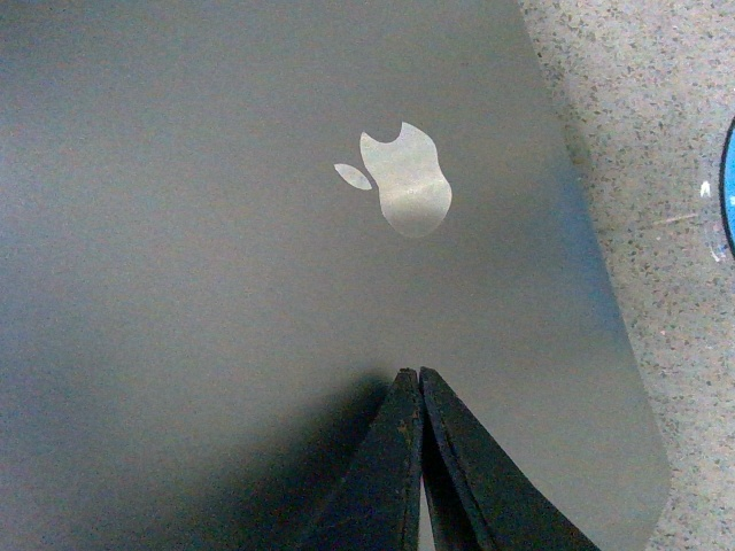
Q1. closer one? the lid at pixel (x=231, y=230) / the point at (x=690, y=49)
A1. the lid at pixel (x=231, y=230)

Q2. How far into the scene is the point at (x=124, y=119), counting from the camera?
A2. 76 mm

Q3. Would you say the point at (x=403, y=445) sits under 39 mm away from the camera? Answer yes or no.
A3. no

